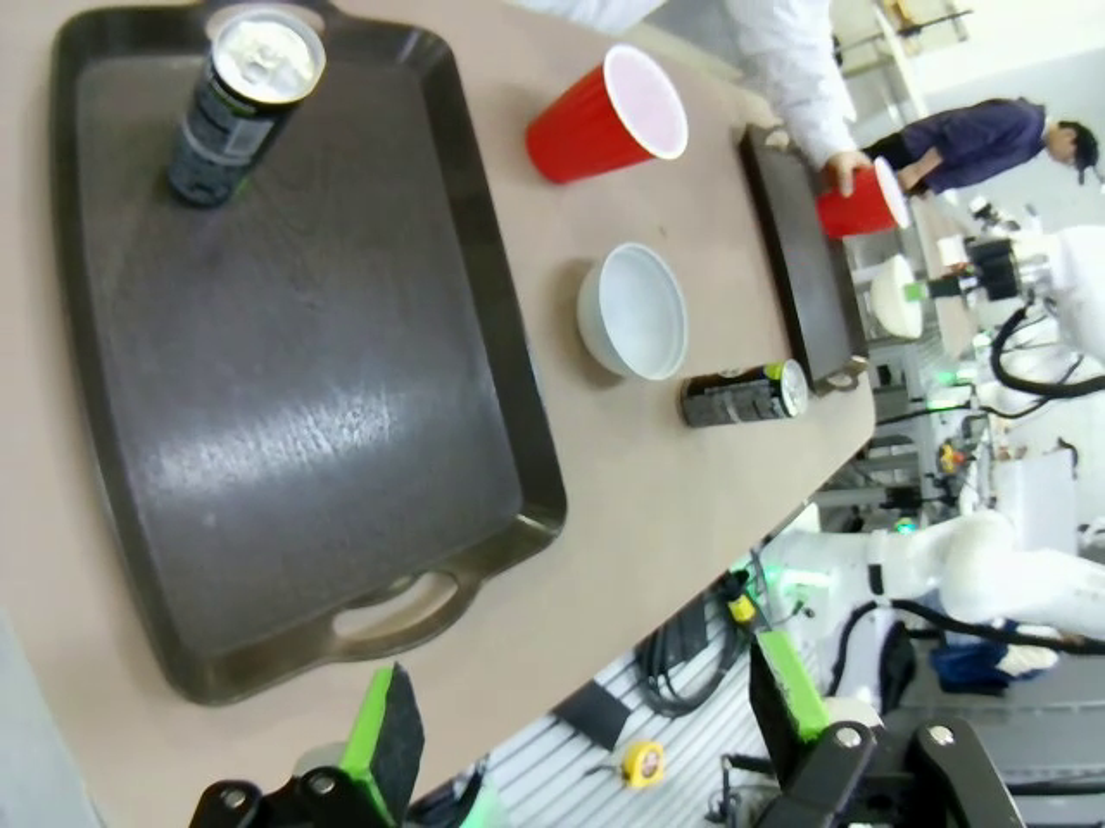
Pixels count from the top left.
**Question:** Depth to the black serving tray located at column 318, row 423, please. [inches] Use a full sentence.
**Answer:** In camera coordinates, the black serving tray located at column 318, row 423 has a depth of 13 inches.

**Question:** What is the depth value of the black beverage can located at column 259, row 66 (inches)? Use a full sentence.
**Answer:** Measured from the camera, the black beverage can located at column 259, row 66 is 8 inches away.

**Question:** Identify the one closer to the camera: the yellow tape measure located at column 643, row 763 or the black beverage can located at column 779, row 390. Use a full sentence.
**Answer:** The yellow tape measure located at column 643, row 763 and the black beverage can located at column 779, row 390 differ in depth, and the closer of them is the black beverage can.

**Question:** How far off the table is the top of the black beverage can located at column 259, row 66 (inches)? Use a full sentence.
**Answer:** Measured up from the table, the highest point of the black beverage can located at column 259, row 66 is at 5 inches.

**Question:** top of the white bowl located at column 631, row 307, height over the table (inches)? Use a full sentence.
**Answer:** Measured up from the table, the highest point of the white bowl located at column 631, row 307 is at 2 inches.

